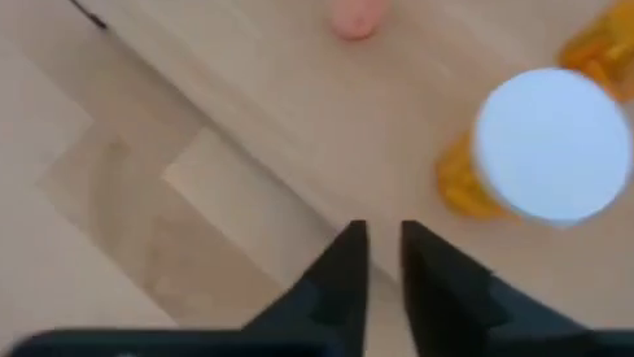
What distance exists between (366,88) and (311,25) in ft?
0.130

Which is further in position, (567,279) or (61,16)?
(61,16)

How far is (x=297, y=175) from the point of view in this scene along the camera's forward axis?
182mm

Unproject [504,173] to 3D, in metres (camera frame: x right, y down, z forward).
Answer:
(0.052, -0.001, 0.113)

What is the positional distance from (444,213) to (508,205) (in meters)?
0.065

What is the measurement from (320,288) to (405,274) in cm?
3.4

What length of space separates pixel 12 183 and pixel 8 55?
7.4cm

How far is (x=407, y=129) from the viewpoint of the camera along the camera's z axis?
0.182 m

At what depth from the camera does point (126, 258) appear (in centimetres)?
22.4

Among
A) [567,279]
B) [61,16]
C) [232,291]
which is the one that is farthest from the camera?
[61,16]

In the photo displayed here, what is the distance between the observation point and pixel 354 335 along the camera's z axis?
0.064 metres

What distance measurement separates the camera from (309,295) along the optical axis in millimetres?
66

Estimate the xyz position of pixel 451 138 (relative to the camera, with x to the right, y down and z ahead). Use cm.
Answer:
(6.0, -1.8, 18.1)

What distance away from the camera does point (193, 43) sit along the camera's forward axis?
19.3 cm

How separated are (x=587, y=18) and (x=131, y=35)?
0.214 m

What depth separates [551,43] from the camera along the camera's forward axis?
187mm

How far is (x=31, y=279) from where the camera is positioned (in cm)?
22.4

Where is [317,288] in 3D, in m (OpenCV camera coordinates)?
(0.000, 0.018, 0.069)

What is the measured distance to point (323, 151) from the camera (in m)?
0.183

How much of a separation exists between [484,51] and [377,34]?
0.163 feet

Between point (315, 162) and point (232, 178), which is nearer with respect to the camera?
point (315, 162)

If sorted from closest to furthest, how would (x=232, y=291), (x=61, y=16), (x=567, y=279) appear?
1. (x=567, y=279)
2. (x=232, y=291)
3. (x=61, y=16)

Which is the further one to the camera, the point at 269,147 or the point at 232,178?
the point at 232,178
